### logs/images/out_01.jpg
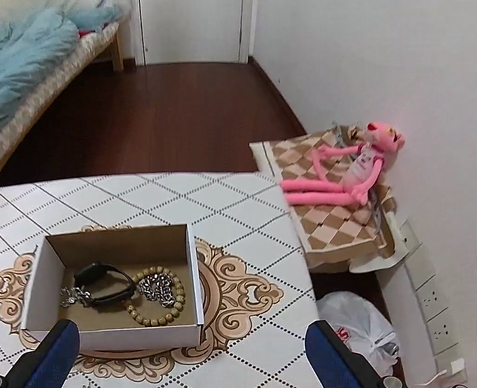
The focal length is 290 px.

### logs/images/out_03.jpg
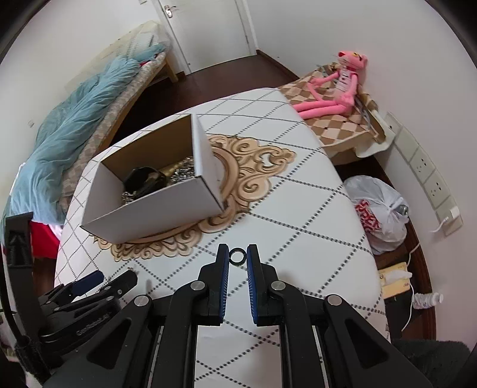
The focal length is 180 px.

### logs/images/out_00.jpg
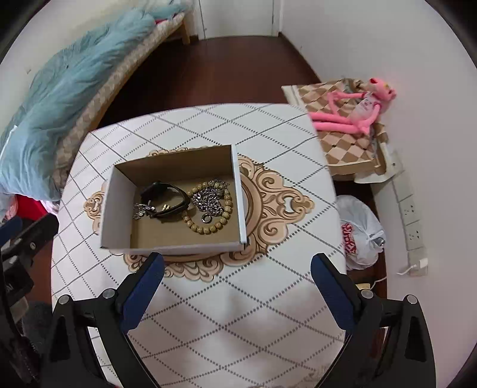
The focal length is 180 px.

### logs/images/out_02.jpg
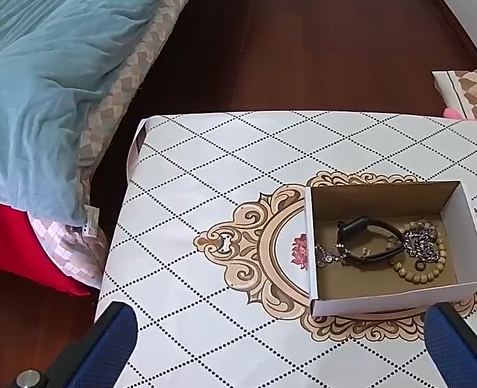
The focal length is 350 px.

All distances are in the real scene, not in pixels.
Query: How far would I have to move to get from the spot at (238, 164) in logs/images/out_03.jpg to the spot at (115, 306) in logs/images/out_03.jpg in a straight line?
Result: 21.7 cm
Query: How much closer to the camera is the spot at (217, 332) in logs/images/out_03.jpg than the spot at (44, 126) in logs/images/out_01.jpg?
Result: 124.8 cm
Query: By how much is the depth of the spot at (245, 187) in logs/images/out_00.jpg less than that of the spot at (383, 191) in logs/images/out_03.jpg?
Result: 17.2 cm
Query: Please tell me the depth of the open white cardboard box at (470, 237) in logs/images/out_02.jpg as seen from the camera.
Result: 30.9 cm
